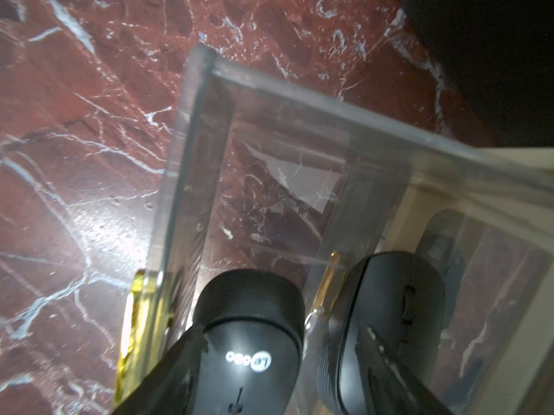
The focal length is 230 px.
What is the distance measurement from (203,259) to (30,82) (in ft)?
0.57

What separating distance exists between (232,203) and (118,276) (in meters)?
0.11

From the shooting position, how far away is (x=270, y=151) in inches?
8.08

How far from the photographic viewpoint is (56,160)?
0.18 m

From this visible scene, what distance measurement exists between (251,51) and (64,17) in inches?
5.12

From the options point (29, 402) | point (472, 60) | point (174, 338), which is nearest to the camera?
point (174, 338)

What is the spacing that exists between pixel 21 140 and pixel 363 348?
253mm

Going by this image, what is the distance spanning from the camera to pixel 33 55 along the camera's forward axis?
0.16 m

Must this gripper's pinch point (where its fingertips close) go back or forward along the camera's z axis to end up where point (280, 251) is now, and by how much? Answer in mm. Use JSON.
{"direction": "forward", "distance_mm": 130}

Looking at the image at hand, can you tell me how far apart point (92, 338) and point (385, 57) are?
35.1 cm

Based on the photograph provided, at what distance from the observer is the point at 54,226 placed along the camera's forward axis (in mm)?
186

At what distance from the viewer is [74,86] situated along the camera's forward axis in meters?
0.17

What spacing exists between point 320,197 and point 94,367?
25.3cm

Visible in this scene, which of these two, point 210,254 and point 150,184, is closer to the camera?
point 150,184

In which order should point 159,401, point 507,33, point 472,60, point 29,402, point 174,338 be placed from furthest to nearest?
point 29,402
point 472,60
point 507,33
point 174,338
point 159,401

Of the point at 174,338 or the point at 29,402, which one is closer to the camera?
the point at 174,338

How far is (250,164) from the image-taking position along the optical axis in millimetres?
204

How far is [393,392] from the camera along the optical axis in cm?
6.8

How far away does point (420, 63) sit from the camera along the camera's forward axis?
0.702ft

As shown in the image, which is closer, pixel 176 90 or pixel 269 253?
pixel 176 90

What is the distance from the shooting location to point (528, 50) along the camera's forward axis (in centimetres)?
15.1

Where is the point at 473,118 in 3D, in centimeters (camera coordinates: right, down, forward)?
(20.0, -8.5, 23.5)

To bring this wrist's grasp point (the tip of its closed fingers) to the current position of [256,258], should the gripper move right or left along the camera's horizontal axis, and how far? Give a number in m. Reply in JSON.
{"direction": "left", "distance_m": 0.021}

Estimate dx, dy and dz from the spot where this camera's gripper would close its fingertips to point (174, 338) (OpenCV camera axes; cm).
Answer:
(-5.1, 0.9, 1.8)

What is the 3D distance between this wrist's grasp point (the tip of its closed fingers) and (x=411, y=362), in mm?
71

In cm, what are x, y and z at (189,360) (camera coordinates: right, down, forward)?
(-3.1, 5.0, 8.2)

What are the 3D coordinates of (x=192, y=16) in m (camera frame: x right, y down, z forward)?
(-0.064, -0.135, 0.174)
